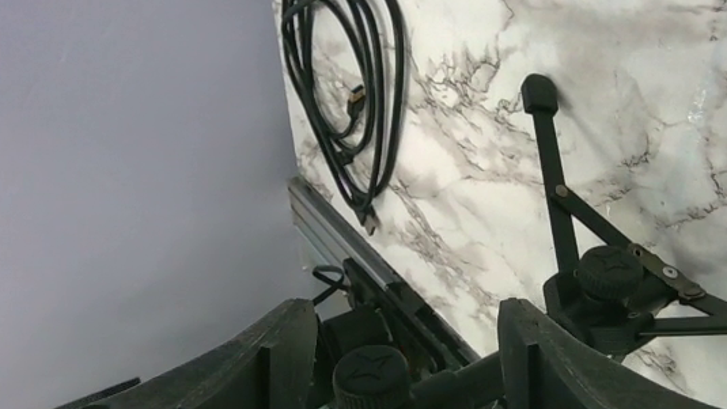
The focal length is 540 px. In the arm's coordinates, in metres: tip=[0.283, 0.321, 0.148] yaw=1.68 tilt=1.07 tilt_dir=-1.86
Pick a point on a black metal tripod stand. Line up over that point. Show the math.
Black metal tripod stand: at (605, 294)
Where the gripper would land: (704, 201)
Offset right in the picture ≈ 0.009 m, after correcting for the viewing angle (in raw pixels, the point is left of the landing spot)
Offset up in the picture ≈ -0.015 m
Picture right, in the arm's axes = (cos(yaw), sin(yaw)) = (cos(1.68), sin(1.68)) = (-0.109, 0.994)
Picture up, in the arm's axes = (-sin(yaw), cos(yaw)) = (-0.994, -0.109)
Move = offset right × picture right + offset up × picture up = 0.009 × (-0.109, 0.994) + (-0.015) × (-0.994, -0.109) = (0.014, 0.011) m
Target = tip + move = (0.283, 0.321) + (0.014, 0.011) = (0.297, 0.332) m
Length of the move = √(0.014² + 0.011²) = 0.018 m
Lined up to begin with (within 0.02 m)? 0.018 < 0.02, so yes
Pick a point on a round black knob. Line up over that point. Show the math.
Round black knob: at (373, 378)
Where the gripper would land: (704, 201)
Offset right in the picture ≈ 0.003 m
Offset up in the picture ≈ -0.016 m
Picture right, in the arm's axes = (cos(yaw), sin(yaw)) = (cos(1.68), sin(1.68)) = (-0.109, 0.994)
Picture up, in the arm's axes = (-sin(yaw), cos(yaw)) = (-0.994, -0.109)
Move = offset right × picture right + offset up × picture up = 0.003 × (-0.109, 0.994) + (-0.016) × (-0.994, -0.109) = (0.016, 0.005) m
Target = tip + move = (0.283, 0.321) + (0.016, 0.005) = (0.299, 0.326) m
Length of the move = √(0.016² + 0.005²) = 0.017 m
Lined up to begin with (within 0.02 m)? 0.017 < 0.02, so yes
